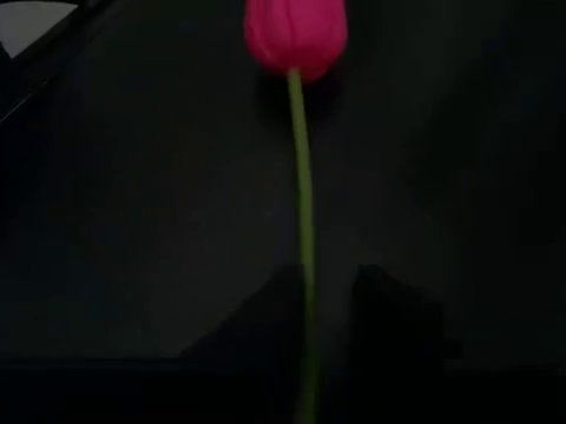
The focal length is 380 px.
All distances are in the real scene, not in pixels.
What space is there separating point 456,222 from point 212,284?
0.069 m

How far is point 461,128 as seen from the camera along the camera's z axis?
117 millimetres

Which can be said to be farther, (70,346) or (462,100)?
(462,100)

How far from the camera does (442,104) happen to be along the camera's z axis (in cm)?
12.2

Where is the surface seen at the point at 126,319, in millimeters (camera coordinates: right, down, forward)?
(-40, 28, 99)

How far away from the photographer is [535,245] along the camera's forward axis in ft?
0.326

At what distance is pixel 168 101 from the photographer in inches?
5.13

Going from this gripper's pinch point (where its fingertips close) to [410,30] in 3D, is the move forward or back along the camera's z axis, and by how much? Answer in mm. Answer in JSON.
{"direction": "forward", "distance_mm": 28}

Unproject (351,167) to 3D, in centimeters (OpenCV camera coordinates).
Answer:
(2.1, -1.3, 11.5)

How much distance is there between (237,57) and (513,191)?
10.1 centimetres

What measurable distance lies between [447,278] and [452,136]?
45mm

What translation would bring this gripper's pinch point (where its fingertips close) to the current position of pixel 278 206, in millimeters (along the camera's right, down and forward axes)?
(-15, -21, 4)

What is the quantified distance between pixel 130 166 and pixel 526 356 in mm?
121

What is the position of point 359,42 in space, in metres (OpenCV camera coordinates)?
(0.027, -0.061, 0.137)

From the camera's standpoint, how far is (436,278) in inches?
3.93

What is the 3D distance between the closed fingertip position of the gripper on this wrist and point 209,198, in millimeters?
43

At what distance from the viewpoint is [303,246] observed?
0.341 feet

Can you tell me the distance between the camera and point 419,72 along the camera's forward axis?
0.422 ft

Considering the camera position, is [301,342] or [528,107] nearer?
[301,342]

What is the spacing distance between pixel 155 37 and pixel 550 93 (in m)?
0.141

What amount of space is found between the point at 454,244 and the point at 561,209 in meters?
0.034

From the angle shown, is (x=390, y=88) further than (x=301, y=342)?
Yes

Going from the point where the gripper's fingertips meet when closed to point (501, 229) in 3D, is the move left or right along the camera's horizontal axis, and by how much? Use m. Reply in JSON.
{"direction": "right", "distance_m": 0.046}

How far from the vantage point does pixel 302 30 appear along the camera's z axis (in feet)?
0.376

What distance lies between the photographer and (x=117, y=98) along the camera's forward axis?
0.132 meters
